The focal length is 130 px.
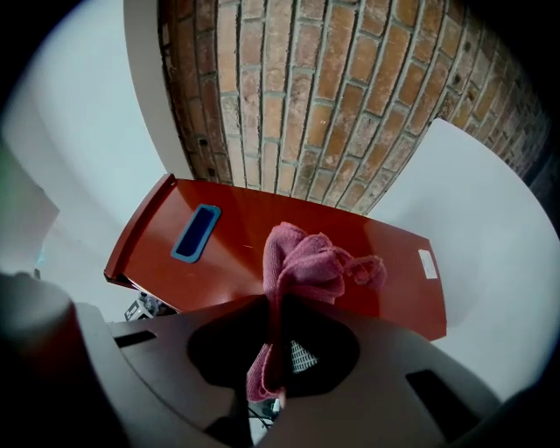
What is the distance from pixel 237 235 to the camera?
0.479 ft

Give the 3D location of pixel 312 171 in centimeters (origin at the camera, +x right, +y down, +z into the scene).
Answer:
(11.2, -18.3, 38.2)

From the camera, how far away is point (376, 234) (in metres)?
0.17

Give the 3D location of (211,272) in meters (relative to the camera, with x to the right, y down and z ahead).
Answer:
(-0.065, 0.042, 0.122)

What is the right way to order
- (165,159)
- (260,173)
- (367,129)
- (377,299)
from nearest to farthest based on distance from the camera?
(377,299) < (367,129) < (165,159) < (260,173)

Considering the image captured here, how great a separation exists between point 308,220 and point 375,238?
0.10 metres

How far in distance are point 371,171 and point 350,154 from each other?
0.09 m

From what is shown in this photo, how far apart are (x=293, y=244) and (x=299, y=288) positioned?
0.04 meters

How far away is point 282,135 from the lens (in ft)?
1.03

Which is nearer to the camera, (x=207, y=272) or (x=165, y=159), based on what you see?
(x=207, y=272)

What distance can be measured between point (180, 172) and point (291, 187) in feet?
1.27

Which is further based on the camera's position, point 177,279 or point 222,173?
point 222,173

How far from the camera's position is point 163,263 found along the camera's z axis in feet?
0.39

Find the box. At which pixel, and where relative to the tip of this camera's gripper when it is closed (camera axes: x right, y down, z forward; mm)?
(236, 234), offset (-38, -49, 41)

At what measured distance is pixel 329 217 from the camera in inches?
6.94

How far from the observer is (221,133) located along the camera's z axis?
331mm

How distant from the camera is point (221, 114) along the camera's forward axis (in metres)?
0.28

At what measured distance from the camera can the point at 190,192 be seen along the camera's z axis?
0.18 metres
